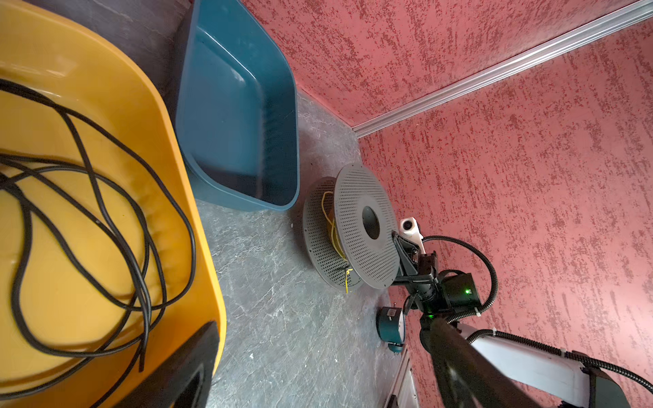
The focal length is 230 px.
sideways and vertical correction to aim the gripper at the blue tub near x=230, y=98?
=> Left by 12.9 cm, up by 6.5 cm.
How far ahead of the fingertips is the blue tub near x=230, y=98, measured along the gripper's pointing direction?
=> Approximately 29.6 cm.
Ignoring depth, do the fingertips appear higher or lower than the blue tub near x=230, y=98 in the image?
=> Lower.
